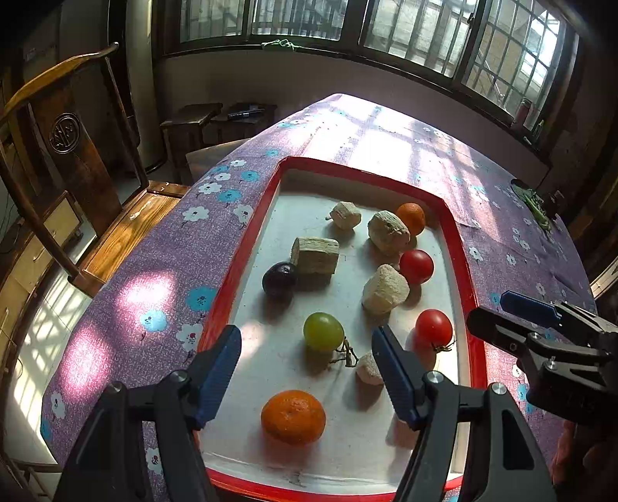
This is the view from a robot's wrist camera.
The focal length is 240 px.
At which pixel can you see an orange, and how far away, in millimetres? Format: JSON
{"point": [292, 416], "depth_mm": 101}
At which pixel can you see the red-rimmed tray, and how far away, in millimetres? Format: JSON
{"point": [247, 247], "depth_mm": 181}
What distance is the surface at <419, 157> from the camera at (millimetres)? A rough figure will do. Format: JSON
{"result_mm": 399}
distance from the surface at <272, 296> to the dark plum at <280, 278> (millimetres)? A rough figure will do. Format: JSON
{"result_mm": 17}
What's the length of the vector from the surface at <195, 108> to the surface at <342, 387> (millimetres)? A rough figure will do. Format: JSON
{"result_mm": 1581}
